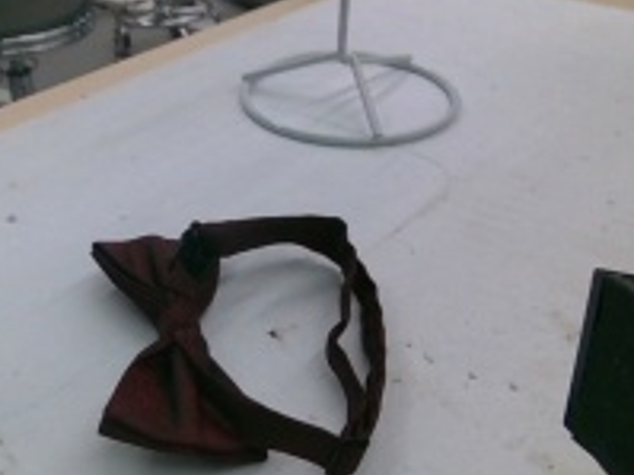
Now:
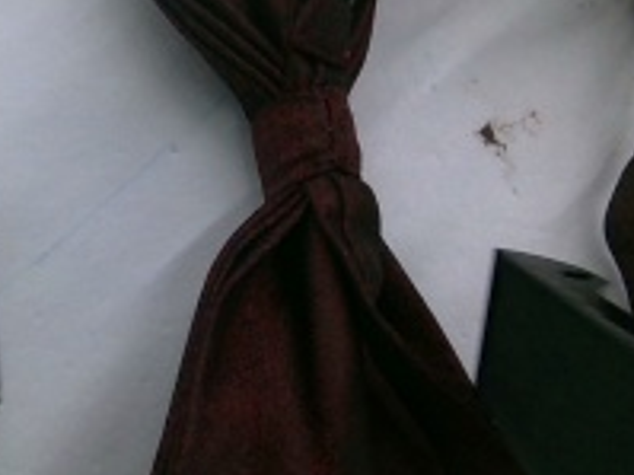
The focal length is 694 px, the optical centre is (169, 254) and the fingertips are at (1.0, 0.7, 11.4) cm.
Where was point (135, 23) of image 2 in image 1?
[109, 306]
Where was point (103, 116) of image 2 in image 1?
[92, 337]
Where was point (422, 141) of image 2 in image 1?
[243, 338]
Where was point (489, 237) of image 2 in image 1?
[274, 370]
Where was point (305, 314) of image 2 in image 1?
[171, 372]
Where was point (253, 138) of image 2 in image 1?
[155, 327]
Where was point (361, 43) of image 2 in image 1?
[205, 293]
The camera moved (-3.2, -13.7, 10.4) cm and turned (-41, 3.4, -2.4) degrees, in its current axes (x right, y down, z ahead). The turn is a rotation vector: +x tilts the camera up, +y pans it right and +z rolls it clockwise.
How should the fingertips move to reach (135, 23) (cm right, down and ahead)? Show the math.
In image 1: (109, 306)
Lens distortion: small
With the camera's turn undone = (109, 306) rotated by (41, -3.4, 2.4) degrees = (55, -270)
Shift in y = -270 − 23 = -293 px
Pixels from centre = -270 − 254 = -524 px
Depth = (focal length × move down − pixels from centre × move ahead) ÷ shift = (694 × (-13.7) − (-524) × 10.4) ÷ (-293) = (-9507.8 − (-5449.6)) ÷ (-293) = -4058.2 ÷ (-293) = 13.9 cm
Right of the camera = (x − centre x) × depth ÷ focal length = (135 − 169) × 13.9 ÷ 694 = -0.7 cm
Down from the camera = (y − centre y) × depth ÷ focal length = (23 − 254) × 13.9 ÷ 694 = -4.6 cm
Offset = (right, down, depth) − fingertips = (-0.7, -4.6, 13.9) − (1.0, 0.7, 11.4) = (-1.7, -5.3, 2.5) cm
Between the fingers? no
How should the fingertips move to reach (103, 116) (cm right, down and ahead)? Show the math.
In image 1: (92, 337)
Lens distortion: small
With the camera's turn undone = (92, 337) rotated by (41, -3.4, 2.4) degrees = (36, -225)
Shift in y = -225 − 116 = -341 px
Pixels from centre = -225 − 254 = -479 px
Depth = (focal length × move down − pixels from centre × move ahead) ÷ shift = (694 × (-13.7) − (-479) × 10.4) ÷ (-341) = (-9507.8 − (-4981.6)) ÷ (-341) = -4526.2 ÷ (-341) = 13.3 cm
Right of the camera = (x − centre x) × depth ÷ focal length = (103 − 169) × 13.3 ÷ 694 = -1.3 cm
Down from the camera = (y − centre y) × depth ÷ focal length = (116 − 254) × 13.3 ÷ 694 = -2.6 cm
Offset = (right, down, depth) − fingertips = (-1.3, -2.6, 13.3) − (1.0, 0.7, 11.4) = (-2.3, -3.3, 1.9) cm
Between the fingers? no
